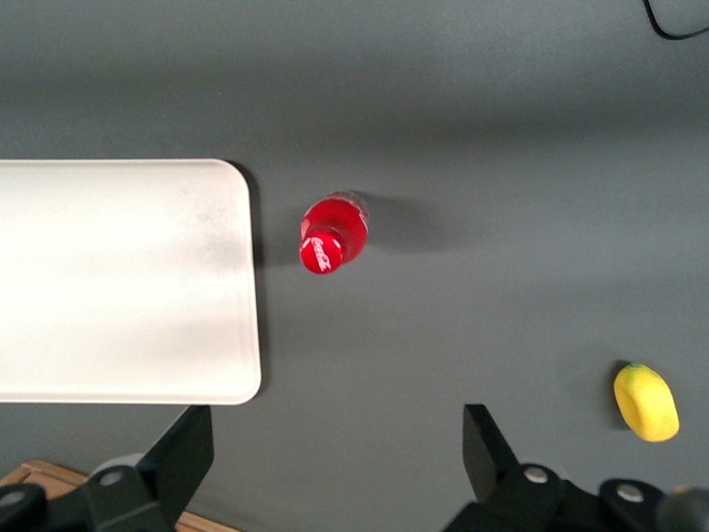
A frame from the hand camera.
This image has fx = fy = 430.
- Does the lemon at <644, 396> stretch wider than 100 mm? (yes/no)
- No.
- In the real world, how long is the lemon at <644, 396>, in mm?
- 81 mm.
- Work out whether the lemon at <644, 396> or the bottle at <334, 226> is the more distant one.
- The lemon.
